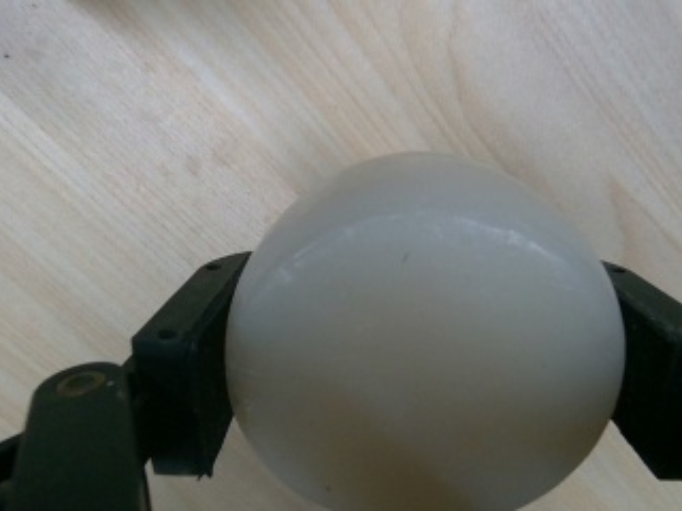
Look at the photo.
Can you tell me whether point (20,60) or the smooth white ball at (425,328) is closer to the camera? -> smooth white ball at (425,328)
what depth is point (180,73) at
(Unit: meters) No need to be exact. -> 0.13
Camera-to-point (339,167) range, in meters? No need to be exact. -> 0.14
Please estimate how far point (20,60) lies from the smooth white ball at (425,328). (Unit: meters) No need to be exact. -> 0.14
